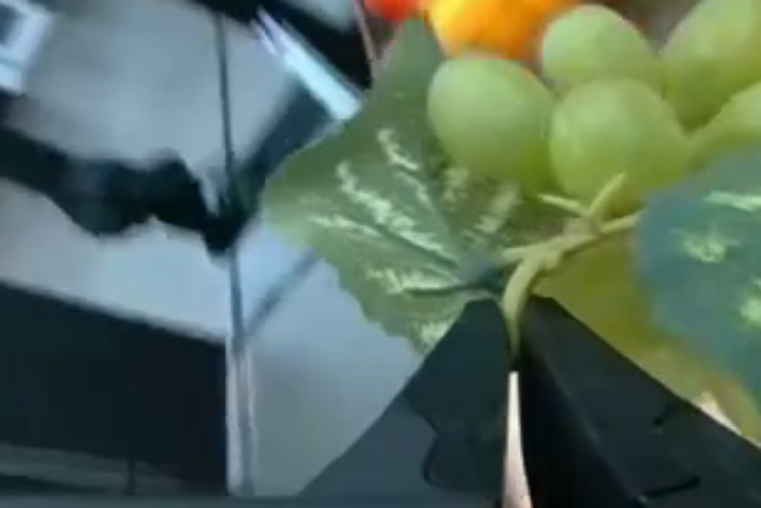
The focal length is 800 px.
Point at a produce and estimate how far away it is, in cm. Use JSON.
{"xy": [492, 102], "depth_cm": 13.4}
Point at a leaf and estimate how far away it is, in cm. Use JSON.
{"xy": [405, 221], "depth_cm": 13.1}
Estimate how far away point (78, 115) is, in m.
5.178
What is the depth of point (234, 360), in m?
2.662
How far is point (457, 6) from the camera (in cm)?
41.5
